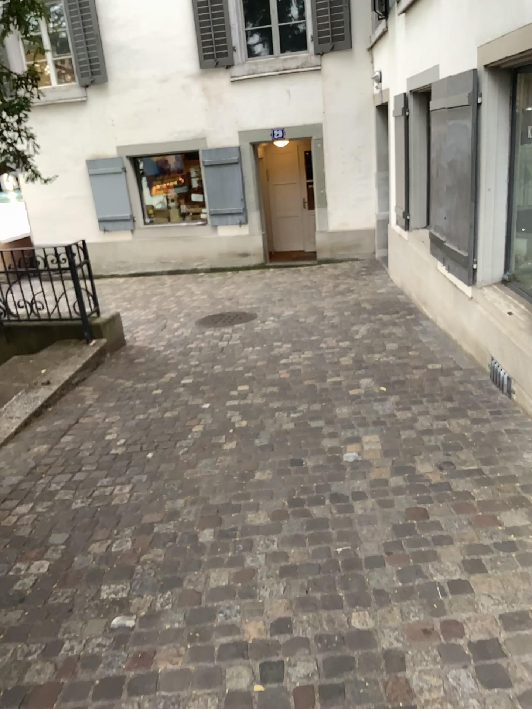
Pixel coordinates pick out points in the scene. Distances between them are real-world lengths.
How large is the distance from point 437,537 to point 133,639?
1.22 meters

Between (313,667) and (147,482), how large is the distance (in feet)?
5.24

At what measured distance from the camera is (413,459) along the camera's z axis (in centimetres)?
303

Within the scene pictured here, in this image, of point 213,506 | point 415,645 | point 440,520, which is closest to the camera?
point 415,645

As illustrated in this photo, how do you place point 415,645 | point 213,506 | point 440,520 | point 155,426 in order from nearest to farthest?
point 415,645, point 440,520, point 213,506, point 155,426

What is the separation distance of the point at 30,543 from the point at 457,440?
2186mm

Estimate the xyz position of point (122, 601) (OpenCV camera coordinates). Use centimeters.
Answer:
(-55, 97, 227)

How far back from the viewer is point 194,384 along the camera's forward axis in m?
4.62

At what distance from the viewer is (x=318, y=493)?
2857mm

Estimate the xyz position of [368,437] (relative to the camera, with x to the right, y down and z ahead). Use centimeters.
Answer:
(59, 51, 336)

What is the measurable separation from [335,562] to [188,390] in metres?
2.41

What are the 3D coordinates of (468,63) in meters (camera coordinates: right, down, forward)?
(1.32, -1.83, 3.84)

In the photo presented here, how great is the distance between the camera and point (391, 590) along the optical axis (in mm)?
2133

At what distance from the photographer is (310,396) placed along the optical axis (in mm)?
4098

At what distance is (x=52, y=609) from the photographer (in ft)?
7.46

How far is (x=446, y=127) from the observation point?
4500 millimetres

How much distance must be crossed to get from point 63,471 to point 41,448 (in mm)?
434

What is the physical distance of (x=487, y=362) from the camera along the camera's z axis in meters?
4.04

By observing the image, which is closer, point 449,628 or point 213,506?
point 449,628

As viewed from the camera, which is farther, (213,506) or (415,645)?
(213,506)

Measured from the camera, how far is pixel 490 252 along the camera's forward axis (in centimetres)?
409

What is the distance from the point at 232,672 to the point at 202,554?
692 millimetres
